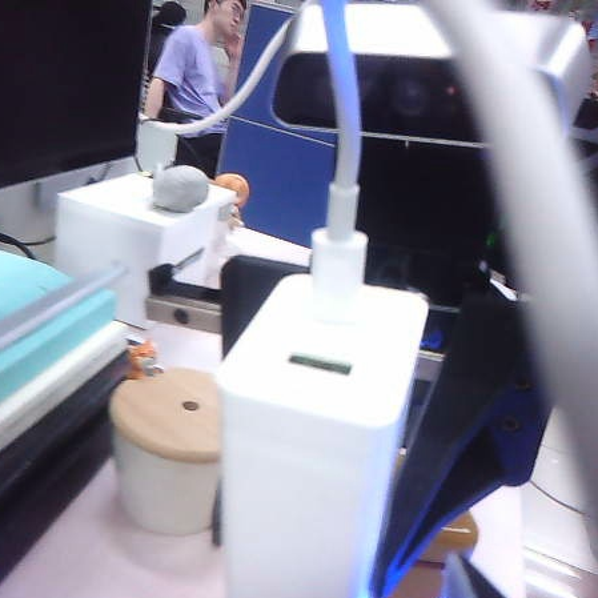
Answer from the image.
- Give the up/down error between the gripper's forward axis and the white charger, measured in the wrist camera view.
- 0.3 in up
- side-to-side offset of the white charger from fingertips
- 0.7 in to the right
